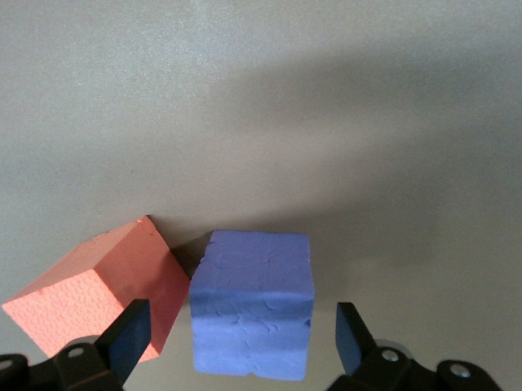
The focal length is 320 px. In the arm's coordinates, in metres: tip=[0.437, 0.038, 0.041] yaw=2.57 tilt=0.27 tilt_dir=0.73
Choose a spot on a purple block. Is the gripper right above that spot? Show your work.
Purple block: at (254, 303)
Spot straight below the gripper: (243, 318)
Error right in the image ≈ 0.006 m
Error up in the image ≈ 0.016 m
Image right, in the arm's axes = (cos(yaw), sin(yaw)) = (cos(2.57), sin(2.57)) = (-0.841, 0.541)
Image up, in the arm's axes = (-sin(yaw), cos(yaw)) = (-0.541, -0.841)
Move = error right × image right + error up × image up = 0.006 × (-0.841, 0.541) + 0.016 × (-0.541, -0.841) = (-0.014, -0.010) m
New position = tip + move = (0.437, 0.038) + (-0.014, -0.010) = (0.423, 0.028) m
Distance to move = √((-0.014)² + (-0.010)²) = 0.017 m
Lined up (within 0.02 m)? 0.017 < 0.02, so yes
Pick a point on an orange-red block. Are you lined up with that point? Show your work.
Orange-red block: at (102, 297)
Spot straight below the gripper: (243, 318)
Error right in the image ≈ -0.067 m
Error up in the image ≈ 0.020 m
Image right, in the arm's axes = (cos(yaw), sin(yaw)) = (cos(2.57), sin(2.57)) = (-0.841, 0.541)
Image up, in the arm's axes = (-sin(yaw), cos(yaw)) = (-0.541, -0.841)
Move = error right × image right + error up × image up = -0.067 × (-0.841, 0.541) + 0.020 × (-0.541, -0.841) = (0.046, -0.053) m
New position = tip + move = (0.437, 0.038) + (0.046, -0.053) = (0.483, -0.015) m
Distance to move = √(0.046² + (-0.053)²) = 0.070 m
Lined up (within 0.02 m)? 0.070 ≥ 0.02, so no
